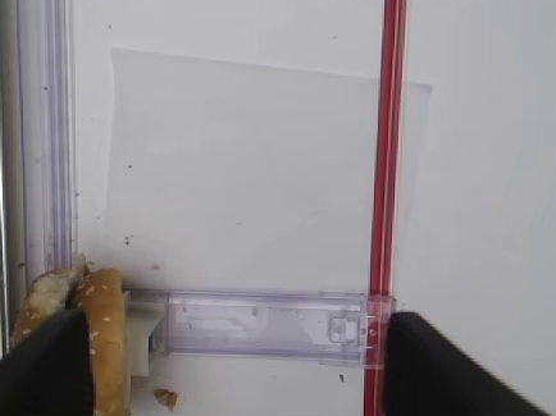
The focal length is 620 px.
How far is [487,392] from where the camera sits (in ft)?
0.30

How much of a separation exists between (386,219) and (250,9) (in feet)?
0.41

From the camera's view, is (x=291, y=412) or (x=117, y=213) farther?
(x=291, y=412)

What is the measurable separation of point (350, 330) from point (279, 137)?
0.11 metres

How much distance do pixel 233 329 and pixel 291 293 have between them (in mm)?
36

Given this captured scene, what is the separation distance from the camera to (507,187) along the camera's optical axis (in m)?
0.32

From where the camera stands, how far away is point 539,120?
0.31 meters

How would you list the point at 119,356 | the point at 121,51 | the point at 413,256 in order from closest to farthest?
the point at 119,356
the point at 121,51
the point at 413,256

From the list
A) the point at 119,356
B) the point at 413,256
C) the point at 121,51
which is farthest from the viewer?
the point at 413,256

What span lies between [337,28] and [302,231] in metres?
0.10

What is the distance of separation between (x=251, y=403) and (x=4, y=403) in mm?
266

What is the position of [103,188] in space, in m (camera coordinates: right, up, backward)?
(-0.089, 0.010, -0.314)

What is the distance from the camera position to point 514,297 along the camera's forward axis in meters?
0.33

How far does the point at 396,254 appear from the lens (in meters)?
0.32

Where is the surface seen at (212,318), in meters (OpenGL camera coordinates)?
(-0.034, -0.057, -0.327)

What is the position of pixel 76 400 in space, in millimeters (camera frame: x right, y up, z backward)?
(-35, -33, -108)

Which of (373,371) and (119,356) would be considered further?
(373,371)

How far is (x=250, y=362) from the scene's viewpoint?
13.05 inches

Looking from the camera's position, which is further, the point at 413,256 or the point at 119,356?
the point at 413,256

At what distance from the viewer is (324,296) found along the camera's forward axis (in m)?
0.33

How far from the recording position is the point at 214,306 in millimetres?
325

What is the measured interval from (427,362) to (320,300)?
0.23m

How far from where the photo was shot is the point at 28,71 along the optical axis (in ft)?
0.99
